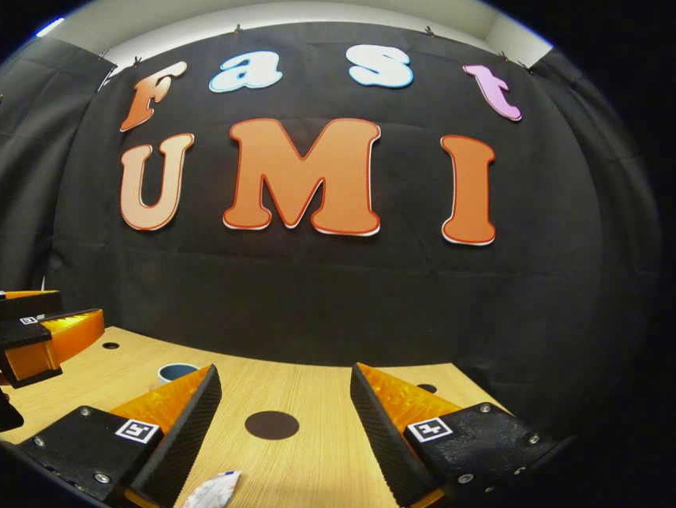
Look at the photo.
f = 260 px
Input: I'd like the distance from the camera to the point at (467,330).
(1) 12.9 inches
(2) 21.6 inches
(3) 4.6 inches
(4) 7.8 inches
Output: 2
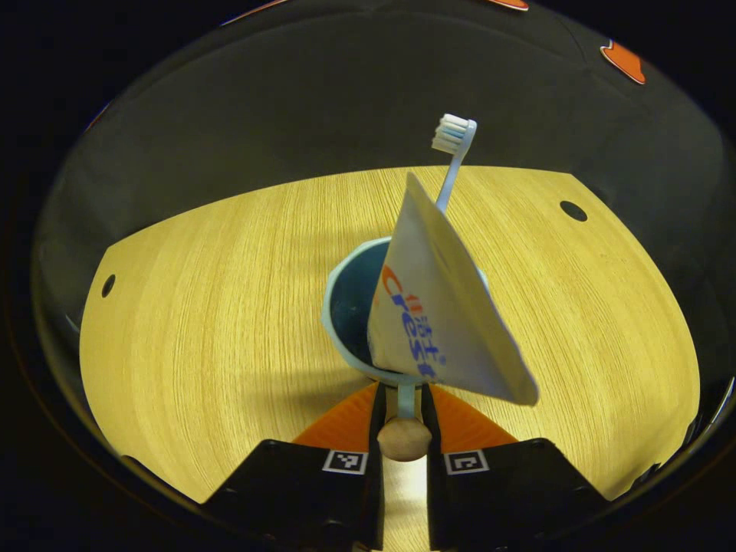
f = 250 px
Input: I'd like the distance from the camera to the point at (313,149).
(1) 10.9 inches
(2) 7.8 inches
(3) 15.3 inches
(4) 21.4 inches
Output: 3
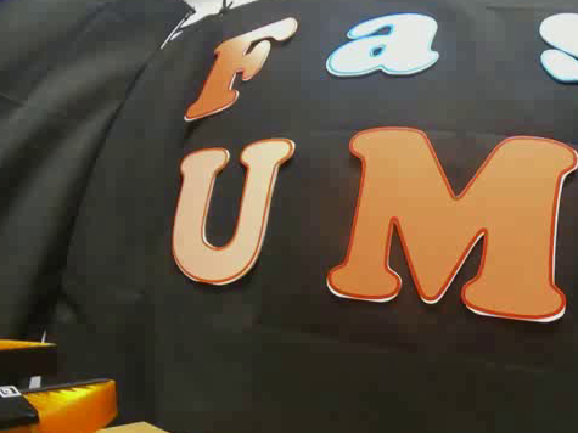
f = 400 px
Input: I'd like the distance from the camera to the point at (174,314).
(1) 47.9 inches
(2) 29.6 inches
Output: 2
